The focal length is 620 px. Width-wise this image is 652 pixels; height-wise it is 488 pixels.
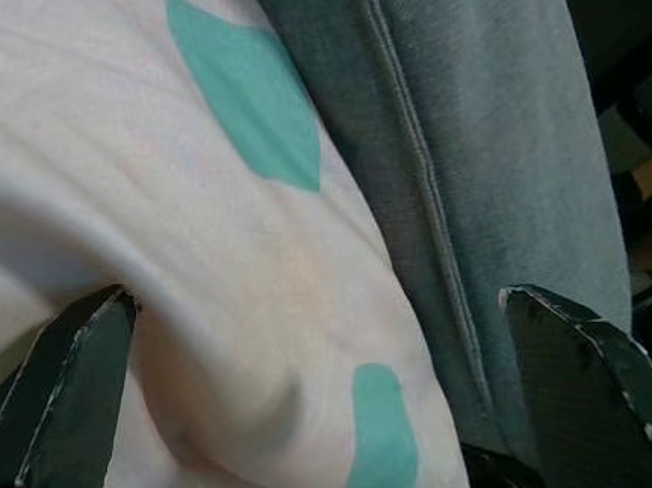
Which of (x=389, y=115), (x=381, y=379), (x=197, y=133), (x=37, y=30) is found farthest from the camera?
(x=389, y=115)

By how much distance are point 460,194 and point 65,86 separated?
0.525ft

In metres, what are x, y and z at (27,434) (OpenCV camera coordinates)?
(-0.035, 0.022, 0.069)

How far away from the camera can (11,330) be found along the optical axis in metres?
0.09

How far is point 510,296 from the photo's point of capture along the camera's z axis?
11.7 centimetres

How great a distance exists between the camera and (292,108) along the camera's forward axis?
184 millimetres

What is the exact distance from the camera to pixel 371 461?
0.17 metres

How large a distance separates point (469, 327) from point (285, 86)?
0.13 m

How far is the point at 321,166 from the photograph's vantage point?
0.627 feet

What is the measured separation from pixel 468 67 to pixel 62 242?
0.518 feet

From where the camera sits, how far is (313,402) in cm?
13.8

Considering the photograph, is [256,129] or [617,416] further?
[256,129]

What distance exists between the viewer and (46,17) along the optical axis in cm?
10.9

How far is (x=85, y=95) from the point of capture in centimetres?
10.5

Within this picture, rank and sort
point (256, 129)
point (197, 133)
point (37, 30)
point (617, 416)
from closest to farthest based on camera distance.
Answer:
point (617, 416) < point (37, 30) < point (197, 133) < point (256, 129)

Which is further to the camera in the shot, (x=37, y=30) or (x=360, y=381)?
(x=360, y=381)

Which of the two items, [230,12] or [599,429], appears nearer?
[599,429]

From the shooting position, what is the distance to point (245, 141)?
0.509ft

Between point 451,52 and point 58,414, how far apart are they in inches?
6.78

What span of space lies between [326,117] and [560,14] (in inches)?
4.21

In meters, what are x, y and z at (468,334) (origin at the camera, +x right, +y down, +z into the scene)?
(0.057, 0.037, 0.256)

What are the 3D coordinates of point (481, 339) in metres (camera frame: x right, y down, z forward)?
(0.064, 0.039, 0.259)

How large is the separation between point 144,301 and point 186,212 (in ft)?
0.07
